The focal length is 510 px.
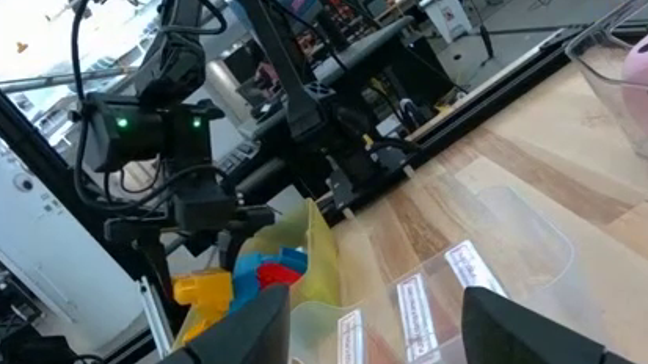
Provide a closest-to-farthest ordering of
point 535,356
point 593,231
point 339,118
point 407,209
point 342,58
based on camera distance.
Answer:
point 535,356, point 593,231, point 407,209, point 339,118, point 342,58

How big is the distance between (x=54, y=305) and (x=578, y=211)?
4.704 metres

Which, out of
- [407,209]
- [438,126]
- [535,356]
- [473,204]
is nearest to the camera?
[535,356]

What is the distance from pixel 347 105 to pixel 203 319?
14.14 inches

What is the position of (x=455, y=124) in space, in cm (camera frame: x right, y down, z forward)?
(19.3, -8.3, 75.4)

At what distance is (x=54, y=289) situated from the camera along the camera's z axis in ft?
14.110

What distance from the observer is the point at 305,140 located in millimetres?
741

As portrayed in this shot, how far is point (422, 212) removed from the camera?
1.984 feet

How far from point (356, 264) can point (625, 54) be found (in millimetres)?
340

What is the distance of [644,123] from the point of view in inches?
15.92

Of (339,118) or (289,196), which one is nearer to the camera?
(339,118)

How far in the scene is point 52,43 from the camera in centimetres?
446.5

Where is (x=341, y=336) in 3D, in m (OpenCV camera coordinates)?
(0.012, 0.104, 0.336)

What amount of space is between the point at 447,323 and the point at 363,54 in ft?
3.088

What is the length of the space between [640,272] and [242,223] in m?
0.387

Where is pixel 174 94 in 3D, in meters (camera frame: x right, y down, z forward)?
(-0.159, -0.092, 0.554)

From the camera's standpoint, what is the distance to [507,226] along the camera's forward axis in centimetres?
46.7

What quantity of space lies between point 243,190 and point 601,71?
0.840 meters

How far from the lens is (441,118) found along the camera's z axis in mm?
818

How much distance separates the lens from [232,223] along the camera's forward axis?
56.5 centimetres

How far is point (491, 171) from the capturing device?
584 millimetres

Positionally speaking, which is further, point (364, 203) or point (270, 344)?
point (364, 203)
